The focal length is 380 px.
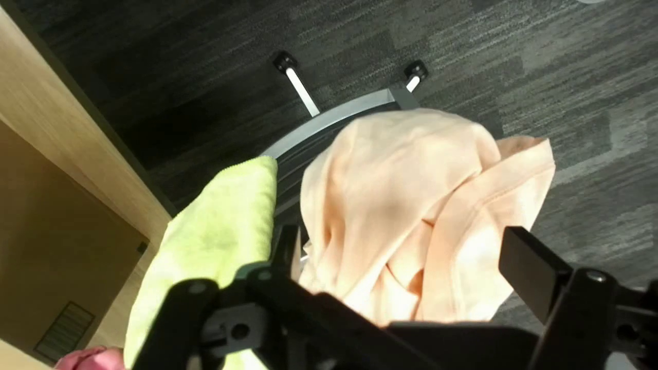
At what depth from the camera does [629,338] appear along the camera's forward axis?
0.11 metres

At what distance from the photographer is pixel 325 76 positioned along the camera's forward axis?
133.8 centimetres

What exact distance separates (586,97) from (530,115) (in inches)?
8.53

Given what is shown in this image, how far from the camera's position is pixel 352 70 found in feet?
4.38

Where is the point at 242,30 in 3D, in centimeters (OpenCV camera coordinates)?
(-29.1, -51.9, 124.8)

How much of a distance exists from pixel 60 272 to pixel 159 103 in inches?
38.53

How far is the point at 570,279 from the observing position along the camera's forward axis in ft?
0.39

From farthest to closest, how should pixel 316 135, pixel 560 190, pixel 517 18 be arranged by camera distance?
pixel 560 190, pixel 517 18, pixel 316 135

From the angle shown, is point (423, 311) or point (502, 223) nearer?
point (423, 311)

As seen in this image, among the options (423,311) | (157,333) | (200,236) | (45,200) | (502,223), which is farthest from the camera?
(45,200)

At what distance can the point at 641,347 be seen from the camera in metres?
0.11

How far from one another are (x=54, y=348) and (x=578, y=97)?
5.620 feet

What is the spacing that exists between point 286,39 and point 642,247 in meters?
1.89

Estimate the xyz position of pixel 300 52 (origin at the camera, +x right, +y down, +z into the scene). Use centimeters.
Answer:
(-10.2, -46.1, 129.2)

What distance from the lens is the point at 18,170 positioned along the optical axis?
53.1 cm

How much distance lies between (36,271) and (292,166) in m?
0.49

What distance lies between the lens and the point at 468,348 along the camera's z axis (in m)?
0.09

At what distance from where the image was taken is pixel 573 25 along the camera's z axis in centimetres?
132.9

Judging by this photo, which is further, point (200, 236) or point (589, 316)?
point (200, 236)

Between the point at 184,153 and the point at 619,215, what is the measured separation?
1898mm

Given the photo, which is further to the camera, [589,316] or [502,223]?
[502,223]

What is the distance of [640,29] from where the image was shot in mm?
1347

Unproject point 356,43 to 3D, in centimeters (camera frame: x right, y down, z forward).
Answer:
(9.0, -49.1, 129.2)
